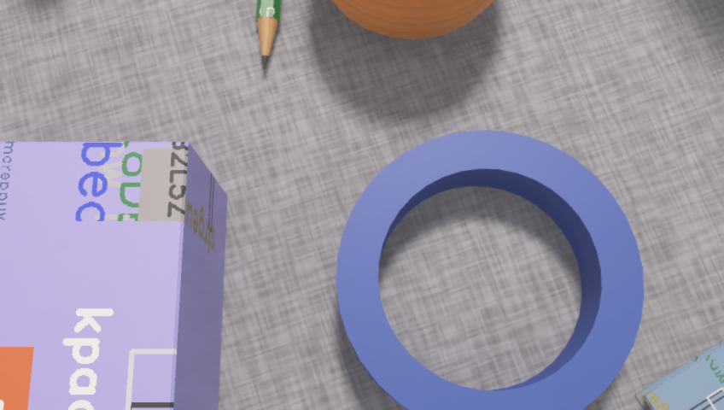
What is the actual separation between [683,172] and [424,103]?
103mm

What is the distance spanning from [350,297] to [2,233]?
0.109 meters

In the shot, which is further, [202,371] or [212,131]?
[212,131]

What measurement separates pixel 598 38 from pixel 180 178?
180 mm

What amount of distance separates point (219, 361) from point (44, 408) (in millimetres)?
75

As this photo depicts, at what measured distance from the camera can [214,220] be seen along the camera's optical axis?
0.259 meters

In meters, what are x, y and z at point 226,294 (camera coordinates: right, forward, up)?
(-0.050, 0.275, -0.033)

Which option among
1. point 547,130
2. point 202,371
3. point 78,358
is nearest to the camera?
point 78,358

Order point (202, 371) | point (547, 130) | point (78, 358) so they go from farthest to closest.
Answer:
point (547, 130)
point (202, 371)
point (78, 358)

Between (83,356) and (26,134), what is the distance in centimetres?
12.2

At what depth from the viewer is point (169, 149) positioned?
219 millimetres

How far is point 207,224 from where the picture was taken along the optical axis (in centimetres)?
24.7

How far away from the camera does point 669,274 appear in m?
0.276

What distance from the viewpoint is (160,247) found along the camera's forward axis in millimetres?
212

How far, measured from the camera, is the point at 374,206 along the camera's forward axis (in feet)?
0.847

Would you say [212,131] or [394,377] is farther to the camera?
[212,131]

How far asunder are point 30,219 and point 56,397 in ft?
0.168

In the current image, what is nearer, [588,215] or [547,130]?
[588,215]

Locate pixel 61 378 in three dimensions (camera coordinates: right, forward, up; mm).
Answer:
(-82, 203, -48)

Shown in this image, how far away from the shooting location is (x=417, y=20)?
0.256 m

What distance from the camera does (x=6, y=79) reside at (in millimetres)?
295

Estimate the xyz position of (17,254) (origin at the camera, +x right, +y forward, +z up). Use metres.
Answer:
(-0.098, 0.211, -0.014)

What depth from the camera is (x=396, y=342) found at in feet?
0.811
